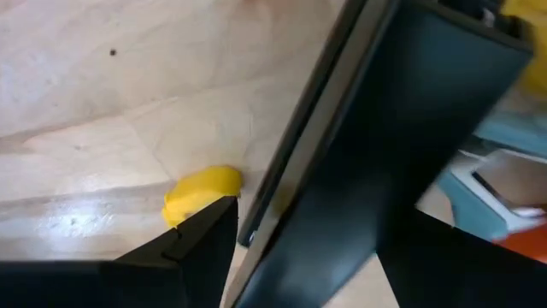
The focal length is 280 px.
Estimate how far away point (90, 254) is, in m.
0.249
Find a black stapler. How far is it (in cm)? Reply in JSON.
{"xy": [376, 128], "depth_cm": 5.7}
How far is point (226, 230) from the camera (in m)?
0.087
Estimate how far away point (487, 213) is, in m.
0.091
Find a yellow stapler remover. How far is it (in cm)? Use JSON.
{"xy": [201, 193], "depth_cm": 13.0}
